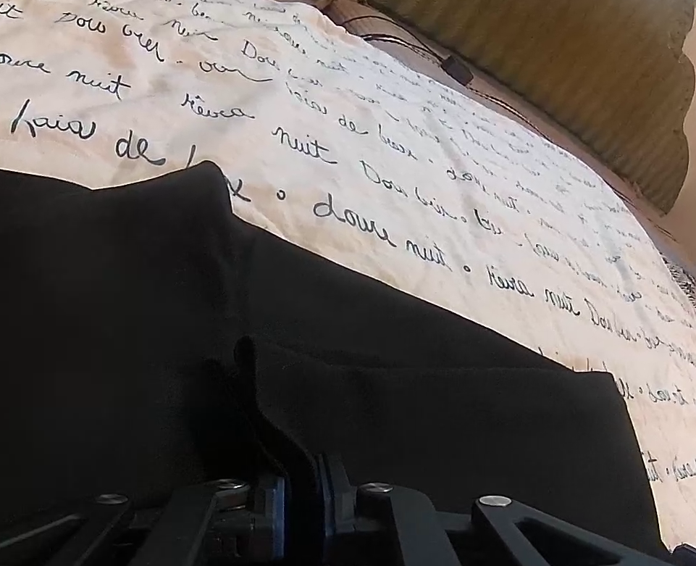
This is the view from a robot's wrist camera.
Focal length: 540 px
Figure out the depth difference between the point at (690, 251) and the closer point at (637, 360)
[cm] About 165.3cm
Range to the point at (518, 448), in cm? About 19.6cm
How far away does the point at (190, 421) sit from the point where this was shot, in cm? About 14.2cm
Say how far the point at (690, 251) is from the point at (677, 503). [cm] About 221.0cm
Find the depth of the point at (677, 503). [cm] About 29.5cm
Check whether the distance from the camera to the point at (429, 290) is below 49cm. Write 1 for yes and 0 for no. 1
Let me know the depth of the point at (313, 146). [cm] About 32.5cm
